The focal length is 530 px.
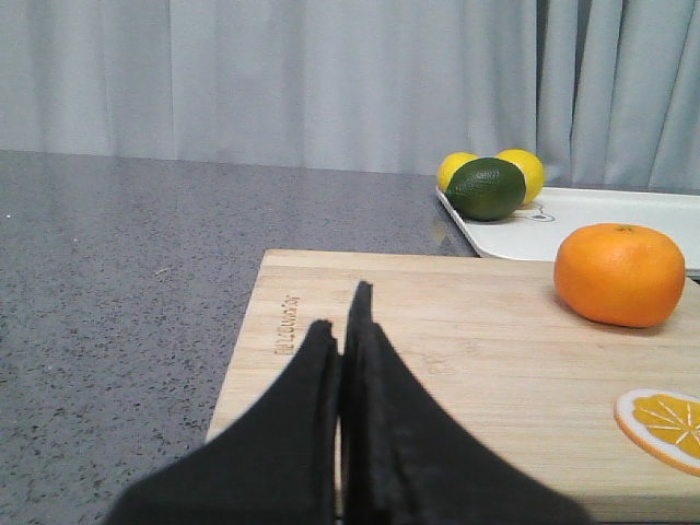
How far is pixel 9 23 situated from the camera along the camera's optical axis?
0.70 m

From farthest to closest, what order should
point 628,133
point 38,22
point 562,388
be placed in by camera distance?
1. point 628,133
2. point 38,22
3. point 562,388

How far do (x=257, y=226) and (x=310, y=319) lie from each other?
0.23 m

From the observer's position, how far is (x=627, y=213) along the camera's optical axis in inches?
25.46

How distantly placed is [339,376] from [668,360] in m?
0.26

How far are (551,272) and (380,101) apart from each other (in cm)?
42.4

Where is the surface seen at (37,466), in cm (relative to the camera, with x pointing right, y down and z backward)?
(-12.8, 9.3, -22.0)

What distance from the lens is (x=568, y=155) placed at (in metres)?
0.80

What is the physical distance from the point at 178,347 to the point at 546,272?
270 millimetres

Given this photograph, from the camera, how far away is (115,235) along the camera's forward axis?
480 mm

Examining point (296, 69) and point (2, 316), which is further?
point (296, 69)

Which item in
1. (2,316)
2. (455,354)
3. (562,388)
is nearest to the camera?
(562,388)

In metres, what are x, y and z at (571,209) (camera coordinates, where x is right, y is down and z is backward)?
(0.267, -0.035, -0.652)

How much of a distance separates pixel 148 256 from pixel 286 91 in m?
0.39

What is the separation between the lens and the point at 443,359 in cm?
28.4

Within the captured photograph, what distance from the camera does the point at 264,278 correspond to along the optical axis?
14.48 inches

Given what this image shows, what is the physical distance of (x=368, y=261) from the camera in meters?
0.41

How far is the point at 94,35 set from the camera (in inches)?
27.98

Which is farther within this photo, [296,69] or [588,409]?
[296,69]

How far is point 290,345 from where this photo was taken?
0.946ft

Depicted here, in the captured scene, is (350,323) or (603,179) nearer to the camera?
(350,323)

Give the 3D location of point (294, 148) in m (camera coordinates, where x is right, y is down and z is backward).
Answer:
(-0.081, -0.131, -0.778)

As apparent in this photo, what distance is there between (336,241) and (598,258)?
9.47 inches
